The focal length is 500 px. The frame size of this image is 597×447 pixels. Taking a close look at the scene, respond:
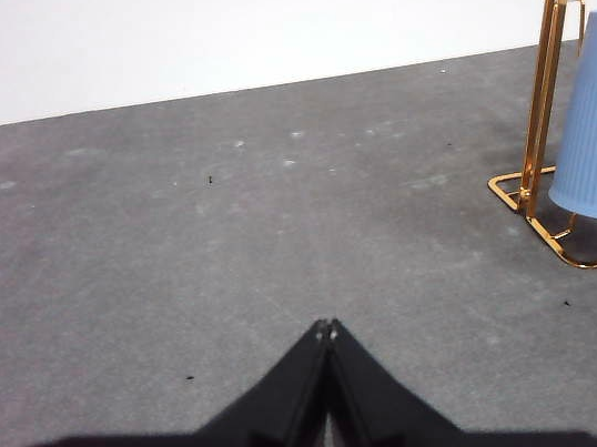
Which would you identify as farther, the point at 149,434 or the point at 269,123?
the point at 269,123

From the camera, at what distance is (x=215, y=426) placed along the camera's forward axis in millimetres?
80

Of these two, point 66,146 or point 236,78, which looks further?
point 236,78

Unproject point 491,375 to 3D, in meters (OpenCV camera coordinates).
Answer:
(0.099, 0.078, 0.252)

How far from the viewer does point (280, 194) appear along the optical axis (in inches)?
17.41

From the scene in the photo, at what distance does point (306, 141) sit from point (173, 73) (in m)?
0.268

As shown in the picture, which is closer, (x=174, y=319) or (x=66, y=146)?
(x=174, y=319)

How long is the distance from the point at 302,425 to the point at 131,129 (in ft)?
1.961

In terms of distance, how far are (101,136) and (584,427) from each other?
57.3 cm

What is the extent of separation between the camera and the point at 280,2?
668mm

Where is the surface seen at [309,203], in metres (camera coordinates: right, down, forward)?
(0.009, -0.017, 0.423)

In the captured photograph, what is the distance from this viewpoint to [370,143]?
50.8cm

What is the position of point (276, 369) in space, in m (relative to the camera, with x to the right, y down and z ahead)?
(-0.004, 0.029, 0.101)

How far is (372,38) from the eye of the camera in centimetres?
70.5

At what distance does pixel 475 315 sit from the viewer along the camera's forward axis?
11.37 inches

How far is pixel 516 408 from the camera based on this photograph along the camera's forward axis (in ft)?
0.767

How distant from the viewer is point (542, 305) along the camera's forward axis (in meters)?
0.288

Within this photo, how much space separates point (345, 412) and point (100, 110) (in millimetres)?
700

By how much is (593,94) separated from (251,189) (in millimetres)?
280

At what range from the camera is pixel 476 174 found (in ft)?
1.403

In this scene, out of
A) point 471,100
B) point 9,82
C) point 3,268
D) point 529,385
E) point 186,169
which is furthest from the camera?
point 9,82

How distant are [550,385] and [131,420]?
0.211 m

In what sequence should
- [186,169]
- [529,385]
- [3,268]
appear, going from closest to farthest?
[529,385] → [3,268] → [186,169]
